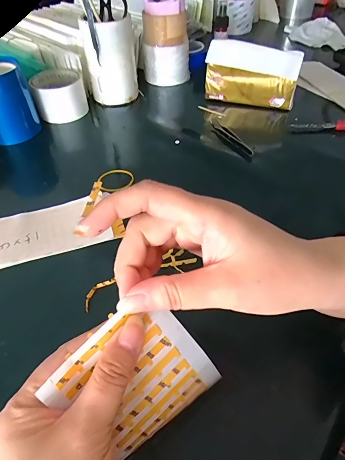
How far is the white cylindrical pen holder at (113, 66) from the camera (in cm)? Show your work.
Edge pixels: (104, 22), (119, 105)
Actual span ~ 15.2 cm
Apparent span = sqrt((119 - 104)**2 + (105 - 22)**2) = 84 px
Focal length ~ 320 px
Distance = focal length * actual span / apparent span = 320 * 15.2 / 84 = 57.9 cm
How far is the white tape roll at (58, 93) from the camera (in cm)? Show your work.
Edge pixels: (32, 96), (86, 96)
Actual span ~ 9.7 cm
Apparent span = 86 - 32 = 54 px
Distance = focal length * actual span / apparent span = 320 * 9.7 / 54 = 57.5 cm
